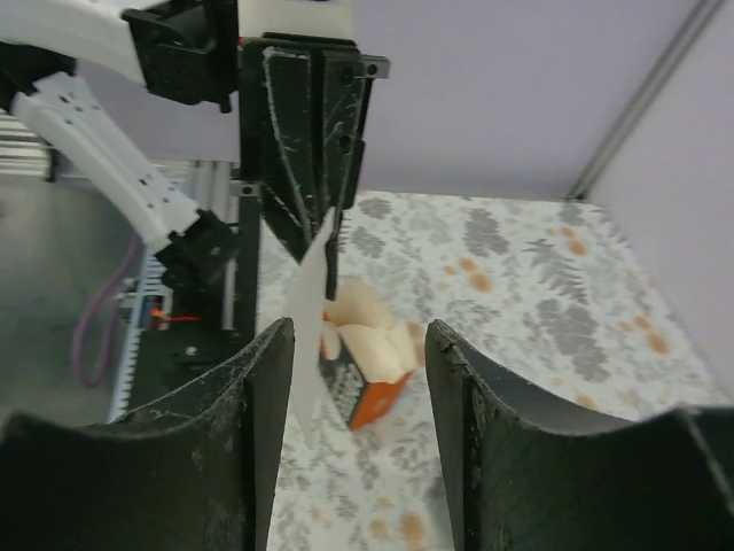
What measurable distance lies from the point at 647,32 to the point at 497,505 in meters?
0.91

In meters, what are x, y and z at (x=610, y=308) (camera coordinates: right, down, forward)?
(0.417, 0.053, 0.758)

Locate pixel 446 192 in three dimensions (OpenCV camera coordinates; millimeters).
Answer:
(173, -179, 951)

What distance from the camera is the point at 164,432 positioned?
0.06 m

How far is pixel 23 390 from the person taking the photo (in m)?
0.51

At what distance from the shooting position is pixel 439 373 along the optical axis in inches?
4.69

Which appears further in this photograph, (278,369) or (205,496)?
(278,369)

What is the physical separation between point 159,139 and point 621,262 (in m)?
0.86

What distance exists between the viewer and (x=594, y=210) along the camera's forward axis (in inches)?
36.51

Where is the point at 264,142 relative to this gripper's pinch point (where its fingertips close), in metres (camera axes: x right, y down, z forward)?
(-0.053, -0.091, 0.096)

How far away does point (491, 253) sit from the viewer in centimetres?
79.5

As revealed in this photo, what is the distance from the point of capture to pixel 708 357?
721 mm

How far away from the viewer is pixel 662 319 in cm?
76.1

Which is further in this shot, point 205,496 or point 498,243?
point 498,243

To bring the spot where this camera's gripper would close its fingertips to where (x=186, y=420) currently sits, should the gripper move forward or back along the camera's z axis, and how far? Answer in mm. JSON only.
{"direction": "back", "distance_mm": 78}

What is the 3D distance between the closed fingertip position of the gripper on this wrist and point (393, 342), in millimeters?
371

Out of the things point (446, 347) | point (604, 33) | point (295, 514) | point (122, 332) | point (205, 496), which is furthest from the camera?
point (604, 33)

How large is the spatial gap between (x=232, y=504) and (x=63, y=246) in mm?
708

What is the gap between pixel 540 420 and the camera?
68mm

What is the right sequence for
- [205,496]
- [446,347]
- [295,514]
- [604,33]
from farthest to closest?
[604,33]
[295,514]
[446,347]
[205,496]

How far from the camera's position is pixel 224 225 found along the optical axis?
1.790 ft

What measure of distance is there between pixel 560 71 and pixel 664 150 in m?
0.24

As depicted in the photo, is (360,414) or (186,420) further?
(360,414)

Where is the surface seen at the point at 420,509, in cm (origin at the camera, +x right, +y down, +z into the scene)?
(6.3, 26.4, 50.8)

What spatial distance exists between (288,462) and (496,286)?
0.43m

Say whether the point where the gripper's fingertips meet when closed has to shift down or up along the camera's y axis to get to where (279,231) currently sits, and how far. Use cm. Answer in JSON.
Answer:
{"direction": "up", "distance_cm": 4.5}

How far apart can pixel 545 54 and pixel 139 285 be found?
0.73 meters
